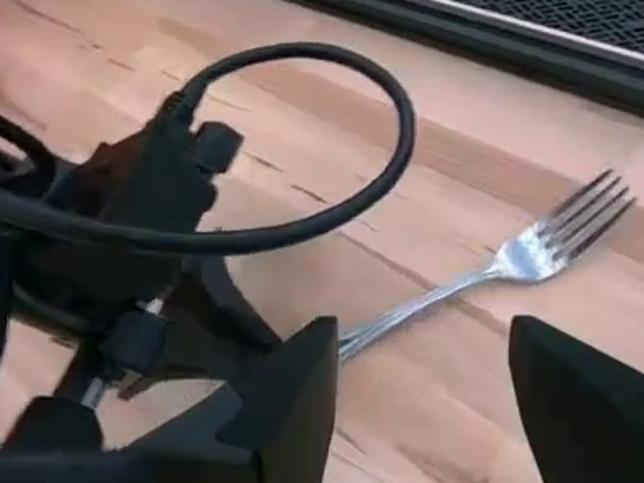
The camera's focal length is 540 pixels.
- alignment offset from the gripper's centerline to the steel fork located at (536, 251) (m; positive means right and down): (0.072, 0.044)
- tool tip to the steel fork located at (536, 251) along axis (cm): 15.8
